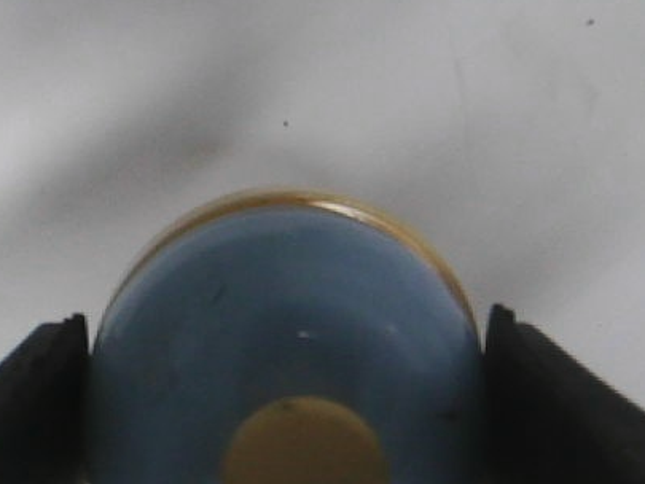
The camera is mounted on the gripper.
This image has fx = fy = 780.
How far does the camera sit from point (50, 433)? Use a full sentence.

The image puts point (50, 433) at a depth of 0.100 meters.

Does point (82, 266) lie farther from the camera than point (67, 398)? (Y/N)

Y.

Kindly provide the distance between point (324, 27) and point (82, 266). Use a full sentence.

In the real scene, point (324, 27) and point (82, 266) are separated by 0.079 meters, point to point.

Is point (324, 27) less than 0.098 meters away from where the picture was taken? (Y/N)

N.

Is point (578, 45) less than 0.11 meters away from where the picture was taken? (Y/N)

N.

